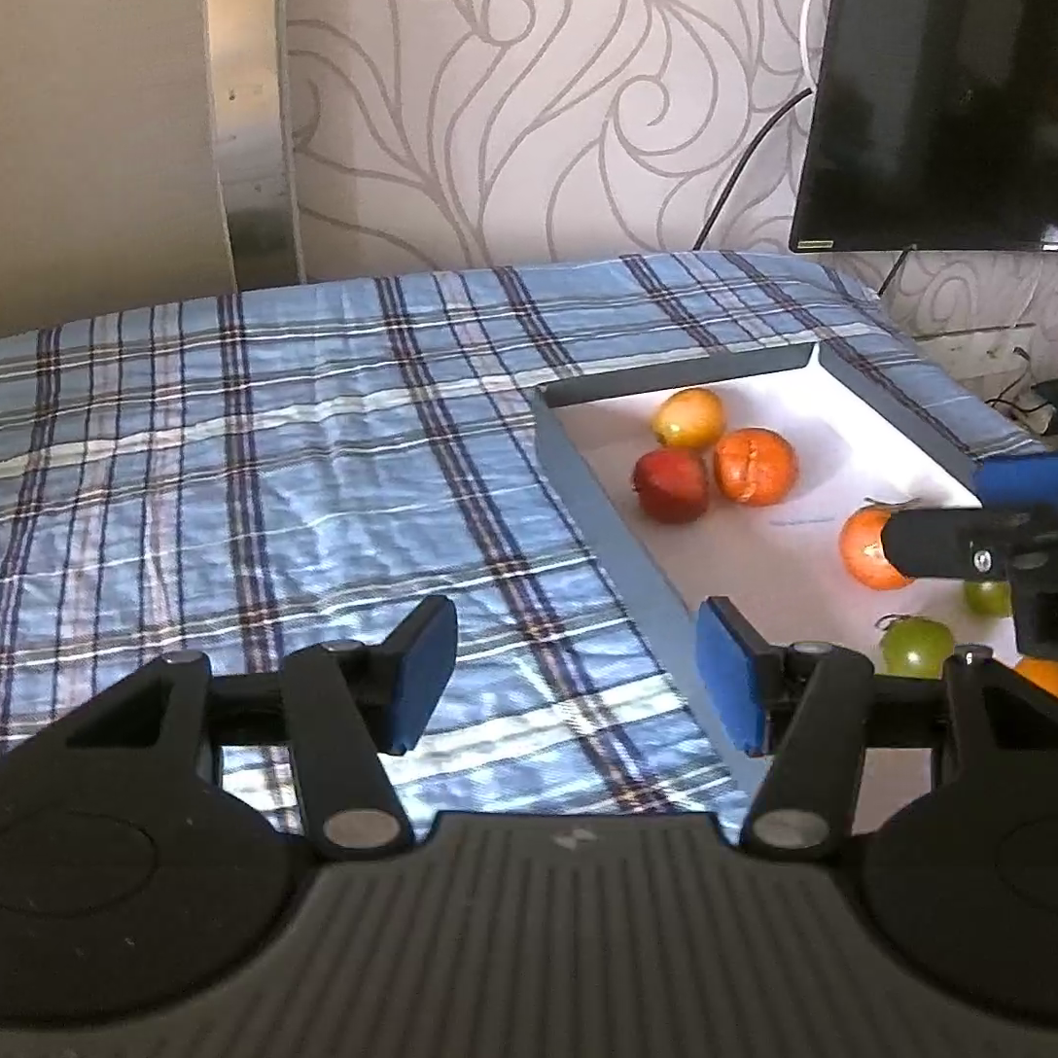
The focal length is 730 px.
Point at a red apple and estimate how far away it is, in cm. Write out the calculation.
Location: (672, 485)
Edge pixels: (632, 485), (709, 485)
Apparent size = 709 − 632 = 77 px
Real size ≈ 3.3 cm
Distance = focal length × real size / apparent size = 730 × 3.3 / 77 = 31.3 cm
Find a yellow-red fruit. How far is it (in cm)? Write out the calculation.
Location: (689, 417)
Edge pixels: (650, 419), (725, 419)
Apparent size = 725 − 650 = 75 px
Real size ≈ 3.7 cm
Distance = focal length × real size / apparent size = 730 × 3.7 / 75 = 36.0 cm
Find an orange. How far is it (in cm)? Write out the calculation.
Location: (755, 466)
Edge pixels: (713, 467), (797, 467)
Apparent size = 797 − 713 = 84 px
Real size ≈ 3.9 cm
Distance = focal length × real size / apparent size = 730 × 3.9 / 84 = 33.9 cm
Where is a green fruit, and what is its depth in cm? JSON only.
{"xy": [915, 646], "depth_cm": 23.5}
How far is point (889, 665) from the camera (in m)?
0.242
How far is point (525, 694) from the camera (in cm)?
24.9
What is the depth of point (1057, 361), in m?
1.107
